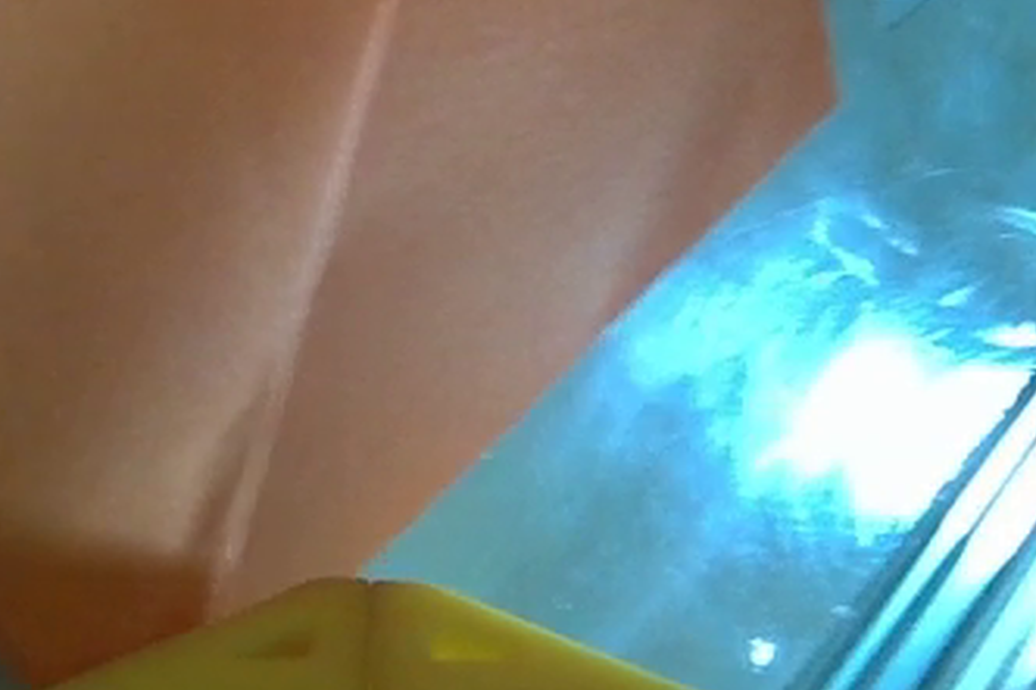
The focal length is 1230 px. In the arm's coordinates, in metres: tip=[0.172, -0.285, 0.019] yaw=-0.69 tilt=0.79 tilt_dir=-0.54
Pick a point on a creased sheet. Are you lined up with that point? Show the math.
Creased sheet: pixel (160, 60)
Spot straight below the gripper: (312, 602)
Gap right in the image: about -0.013 m
Gap up in the image: about 0.047 m
Image right, in the arm's axes = (cos(yaw), sin(yaw)) = (cos(-0.69), sin(-0.69)) = (0.771, -0.637)
Image up, in the arm's axes = (-sin(yaw), cos(yaw)) = (0.637, 0.771)
Move = gap right * image right + gap up * image up = -0.013 * (0.771, -0.637) + 0.047 * (0.637, 0.771) = (0.020, 0.045) m
Target = tip + move = (0.172, -0.285) + (0.020, 0.045) = (0.192, -0.240) m
Distance to move = sqrt(0.020^2 + 0.045^2) = 0.049 m
Lined up (within 0.02 m)? 0.049 >= 0.02, so no
